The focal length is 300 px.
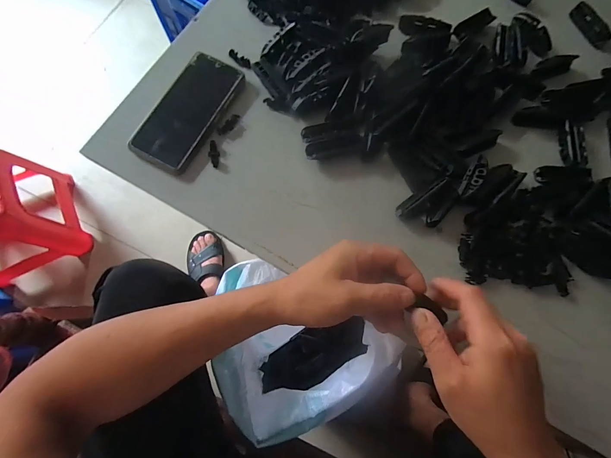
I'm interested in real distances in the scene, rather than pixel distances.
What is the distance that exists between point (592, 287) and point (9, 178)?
1.07 m

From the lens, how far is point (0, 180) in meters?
0.66

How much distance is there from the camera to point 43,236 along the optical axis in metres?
0.76

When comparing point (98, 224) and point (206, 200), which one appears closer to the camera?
point (206, 200)

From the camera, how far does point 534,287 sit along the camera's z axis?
0.35m

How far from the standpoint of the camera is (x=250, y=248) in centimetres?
35.3

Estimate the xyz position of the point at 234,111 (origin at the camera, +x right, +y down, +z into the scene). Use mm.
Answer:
(-93, -153, 394)

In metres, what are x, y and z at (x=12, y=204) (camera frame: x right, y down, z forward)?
(-0.646, -0.055, 0.668)

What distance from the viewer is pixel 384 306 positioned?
0.27 meters

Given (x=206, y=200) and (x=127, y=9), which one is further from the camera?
(x=127, y=9)

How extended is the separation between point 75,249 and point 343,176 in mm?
840

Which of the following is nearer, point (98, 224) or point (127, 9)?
point (98, 224)

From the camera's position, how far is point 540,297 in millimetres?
354

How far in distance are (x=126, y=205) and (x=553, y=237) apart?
102.6cm

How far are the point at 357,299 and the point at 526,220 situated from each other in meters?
0.25

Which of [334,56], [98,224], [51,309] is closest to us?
[334,56]

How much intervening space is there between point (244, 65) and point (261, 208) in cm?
20.5

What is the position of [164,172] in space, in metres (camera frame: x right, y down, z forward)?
(-0.168, -0.067, 0.362)

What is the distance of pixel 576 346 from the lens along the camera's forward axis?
343 millimetres

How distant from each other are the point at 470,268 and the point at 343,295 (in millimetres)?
187

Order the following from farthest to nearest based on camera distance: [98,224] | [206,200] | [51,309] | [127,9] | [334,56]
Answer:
1. [127,9]
2. [98,224]
3. [51,309]
4. [334,56]
5. [206,200]

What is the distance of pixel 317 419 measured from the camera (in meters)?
0.43

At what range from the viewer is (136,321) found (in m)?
0.29
